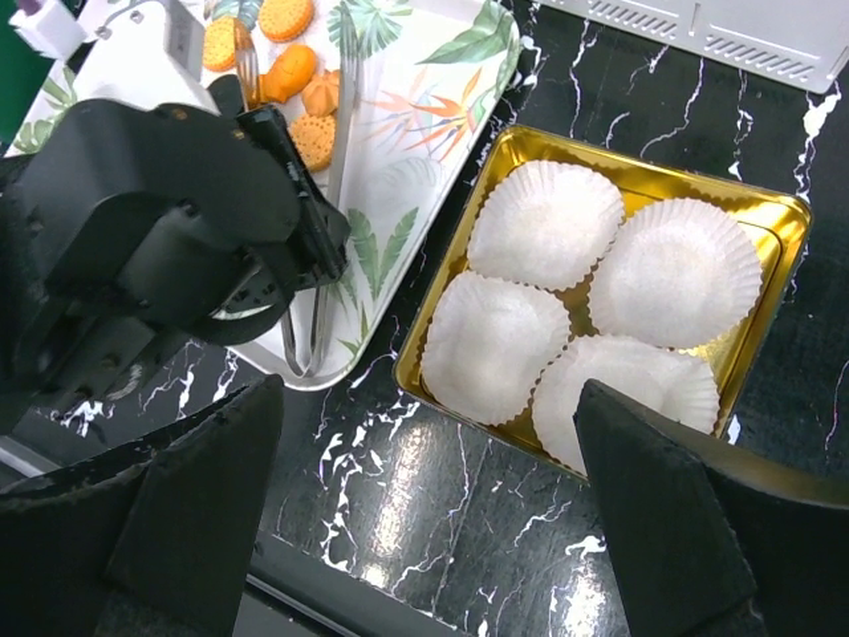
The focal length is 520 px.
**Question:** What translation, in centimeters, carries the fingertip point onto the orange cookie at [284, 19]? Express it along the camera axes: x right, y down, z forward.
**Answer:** [-11.6, -26.7, 26.9]

